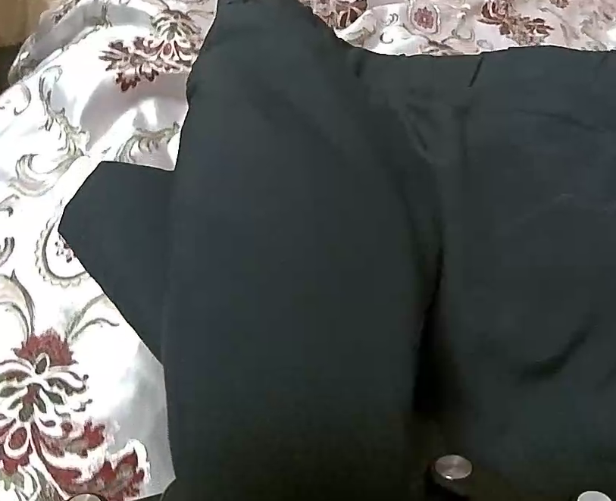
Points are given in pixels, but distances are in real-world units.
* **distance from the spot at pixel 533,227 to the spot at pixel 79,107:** 41 cm.
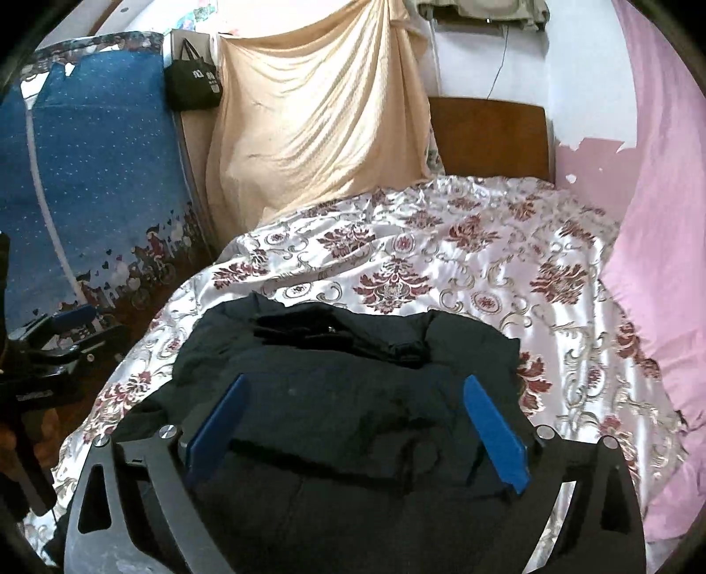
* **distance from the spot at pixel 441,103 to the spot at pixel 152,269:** 164 cm.
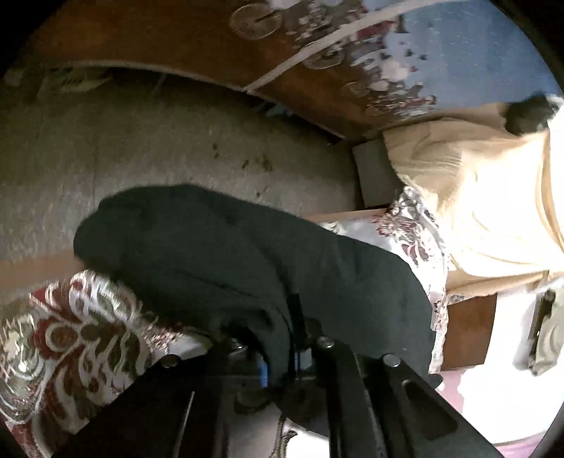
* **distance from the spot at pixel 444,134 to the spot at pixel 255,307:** 122 cm.
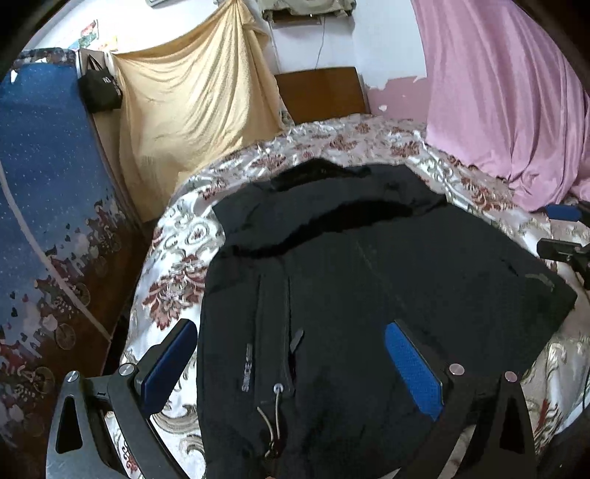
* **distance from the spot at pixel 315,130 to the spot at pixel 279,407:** 159 cm.
